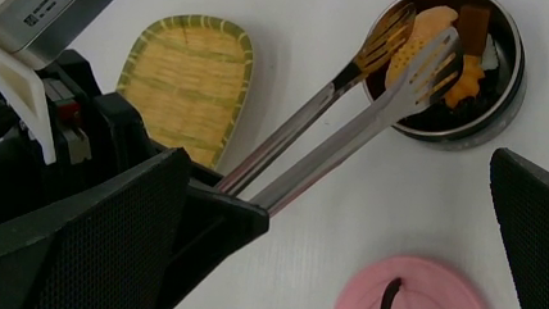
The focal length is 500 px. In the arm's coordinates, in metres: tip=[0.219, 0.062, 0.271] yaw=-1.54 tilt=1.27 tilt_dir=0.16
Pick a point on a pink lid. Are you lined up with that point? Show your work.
Pink lid: at (440, 308)
Going straight down, the gripper lands at: (478, 230)
Gap right in the image ≈ -0.030 m
Gap up in the image ≈ -0.053 m
Image right, in the arm's axes = (cos(yaw), sin(yaw)) = (cos(-1.54), sin(-1.54)) = (0.031, -1.000)
Image up, in the arm's axes = (-sin(yaw), cos(yaw)) = (1.000, 0.031)
Move = gap right · image right + gap up · image up = -0.030 · (0.031, -1.000) + (-0.053) · (1.000, 0.031) = (-0.054, 0.028) m
Goal = tip + move = (0.219, 0.062) + (-0.054, 0.028) = (0.165, 0.090) m
Distance to move = √((-0.054)² + 0.028²) = 0.061 m
Lined up (within 0.02 m)? 0.061 ≥ 0.02, so no
